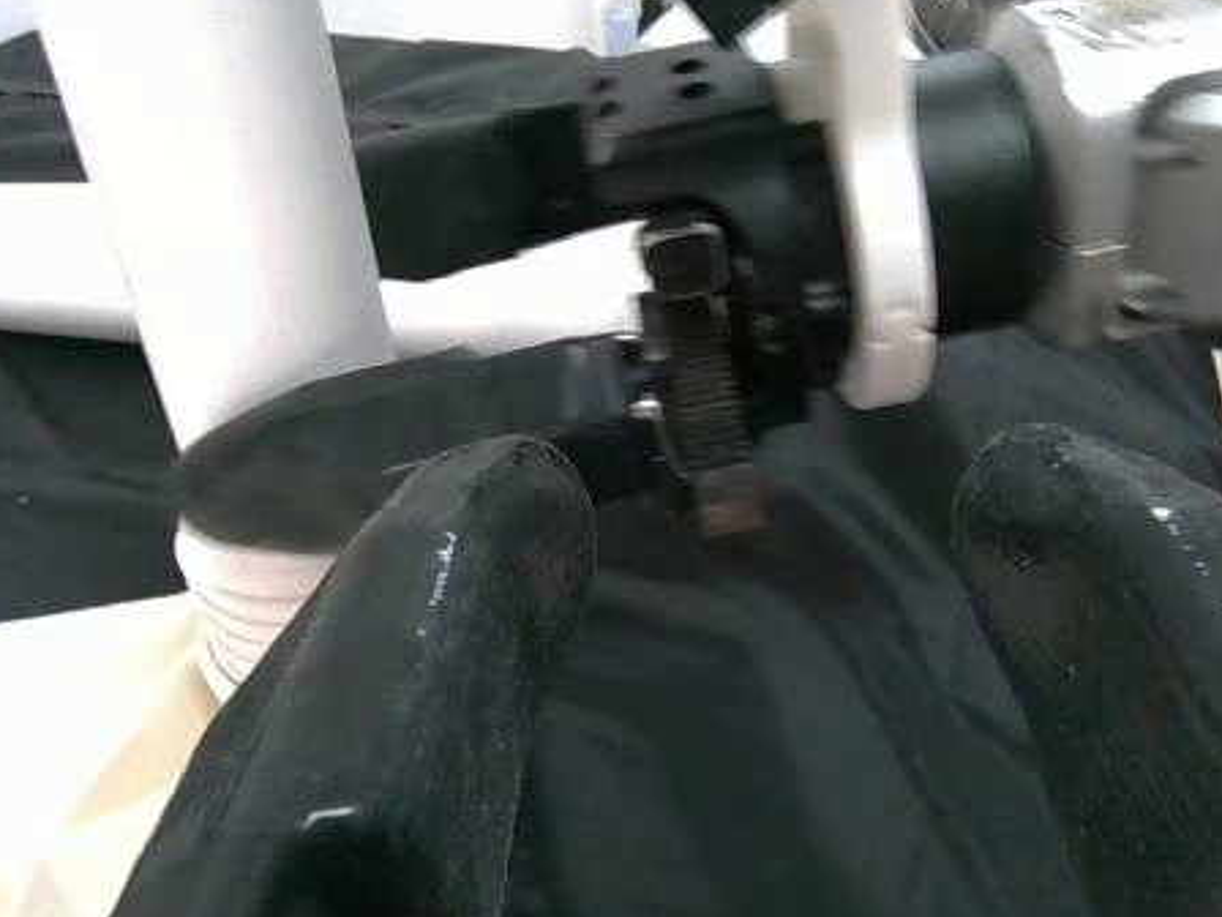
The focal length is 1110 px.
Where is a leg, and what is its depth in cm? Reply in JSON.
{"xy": [189, 121], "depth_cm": 15.5}
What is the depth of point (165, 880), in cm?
5.8
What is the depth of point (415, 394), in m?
0.163
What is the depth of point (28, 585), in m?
0.250
